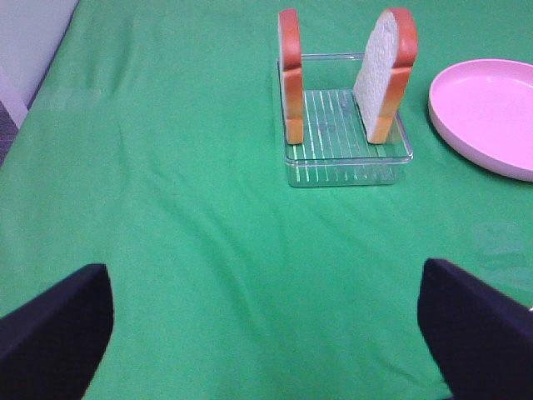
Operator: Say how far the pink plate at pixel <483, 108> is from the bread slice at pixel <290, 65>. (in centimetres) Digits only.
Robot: 28
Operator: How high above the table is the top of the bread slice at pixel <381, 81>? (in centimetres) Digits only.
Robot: 14
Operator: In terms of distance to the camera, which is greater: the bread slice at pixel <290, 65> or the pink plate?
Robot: pink plate
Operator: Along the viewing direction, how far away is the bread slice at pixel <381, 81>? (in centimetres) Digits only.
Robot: 45
